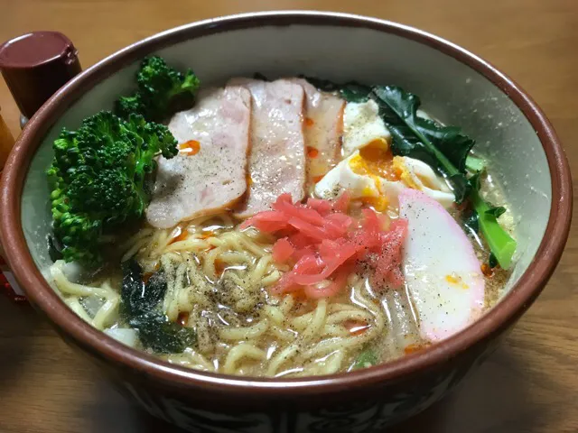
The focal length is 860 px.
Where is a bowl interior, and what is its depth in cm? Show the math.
Position in the image: (339, 64)
Edges: (71, 104), (523, 115)
Size in pixels = √((523 − 71)² + (115 − 104)²) = 452 px
Actual size ≈ 17.7 cm
Distance = focal length × actual size / size in pixels = 860 × 17.7 / 452 = 33.7 cm
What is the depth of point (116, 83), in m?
0.33
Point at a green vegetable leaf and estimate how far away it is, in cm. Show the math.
Position in the image: (424, 136)
Edges: (374, 87), (468, 184)
Size in pixels = √((468 − 374)² + (184 − 87)²) = 135 px
Actual size ≈ 5.2 cm
Distance = focal length × actual size / size in pixels = 860 × 5.2 / 135 = 33.1 cm
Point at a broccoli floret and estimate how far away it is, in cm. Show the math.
Position in the image: (103, 179)
Edges: (61, 252), (137, 116)
Size in pixels = √((137 − 61)² + (252 − 116)²) = 156 px
Actual size ≈ 5.2 cm
Distance = focal length × actual size / size in pixels = 860 × 5.2 / 156 = 28.7 cm
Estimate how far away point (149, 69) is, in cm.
32.7
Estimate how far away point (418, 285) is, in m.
0.29
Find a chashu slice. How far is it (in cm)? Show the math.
Position in the image: (204, 158)
Edges: (170, 226), (238, 86)
Size in pixels = √((238 − 170)² + (226 − 86)²) = 156 px
Actual size ≈ 5.9 cm
Distance = focal length × actual size / size in pixels = 860 × 5.9 / 156 = 32.5 cm
